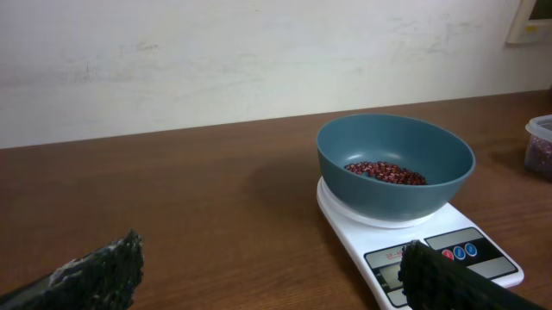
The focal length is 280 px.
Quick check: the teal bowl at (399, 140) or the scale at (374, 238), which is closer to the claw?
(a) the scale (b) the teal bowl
(a)
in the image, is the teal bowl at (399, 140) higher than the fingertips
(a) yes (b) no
(a)
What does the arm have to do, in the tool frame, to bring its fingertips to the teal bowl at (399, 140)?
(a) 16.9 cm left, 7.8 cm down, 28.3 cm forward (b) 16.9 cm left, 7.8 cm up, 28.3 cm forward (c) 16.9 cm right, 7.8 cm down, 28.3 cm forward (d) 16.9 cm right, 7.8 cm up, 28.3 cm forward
(c)
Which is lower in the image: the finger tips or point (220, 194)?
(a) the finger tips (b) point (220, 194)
(a)
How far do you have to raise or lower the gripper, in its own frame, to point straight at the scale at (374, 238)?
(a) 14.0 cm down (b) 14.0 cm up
(a)
